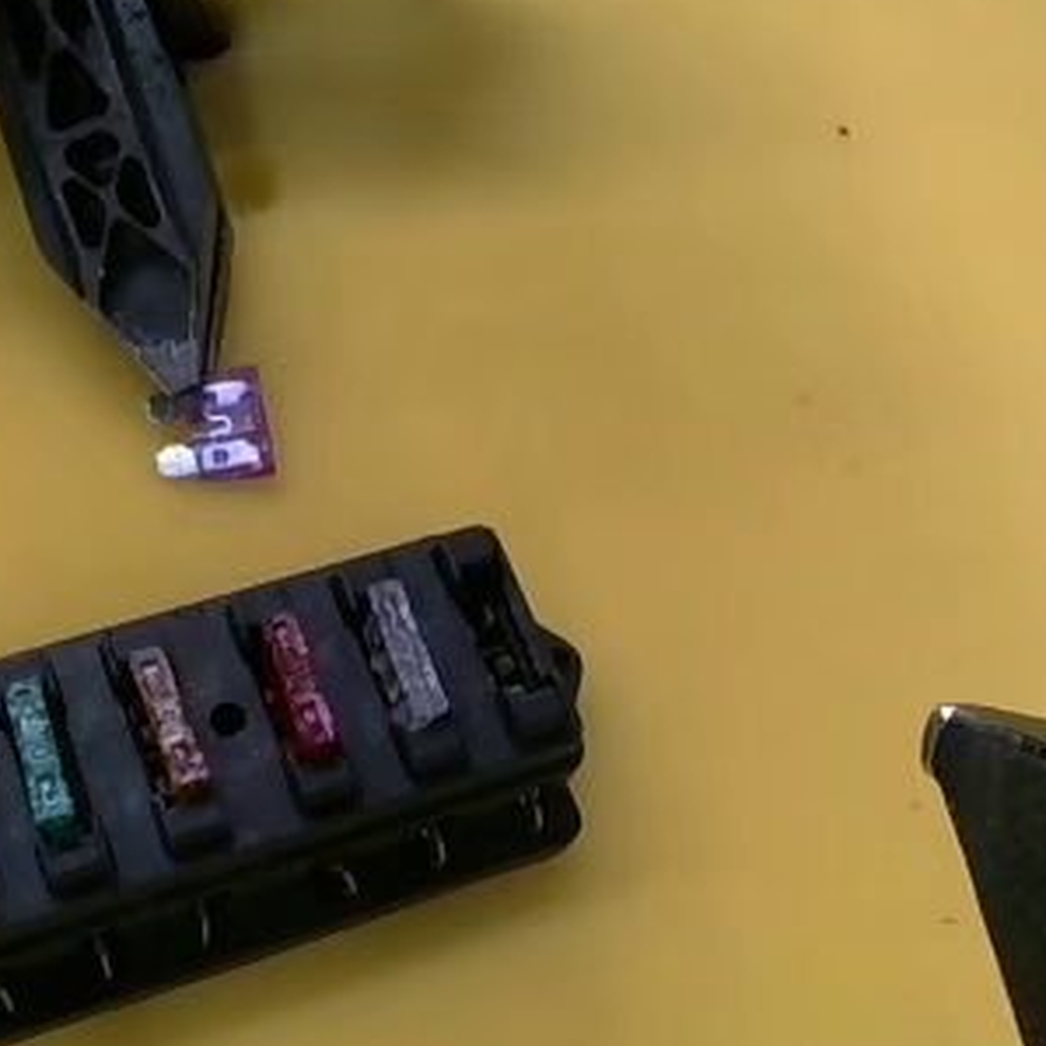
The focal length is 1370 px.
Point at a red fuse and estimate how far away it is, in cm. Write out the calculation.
Pixel: (292, 680)
Edges: (271, 619), (319, 762)
Span in the image = sqrt((319 - 271)**2 + (762 - 619)**2) = 151 px
Real span ~ 2.1 cm
Distance from the camera = focal length * real span / span in the image = 1370 * 2.1 / 151 = 19.1 cm
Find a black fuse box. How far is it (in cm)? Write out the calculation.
Pixel: (348, 753)
Edges: (186, 606), (294, 942)
Span in the image = sqrt((294 - 186)**2 + (942 - 606)**2) = 353 px
Real span ~ 4.9 cm
Distance from the camera = focal length * real span / span in the image = 1370 * 4.9 / 353 = 19.0 cm
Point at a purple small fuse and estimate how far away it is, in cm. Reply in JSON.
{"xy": [222, 446], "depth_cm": 21.9}
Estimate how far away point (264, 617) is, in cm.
19.1
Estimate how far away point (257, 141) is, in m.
0.246
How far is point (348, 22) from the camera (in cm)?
25.9
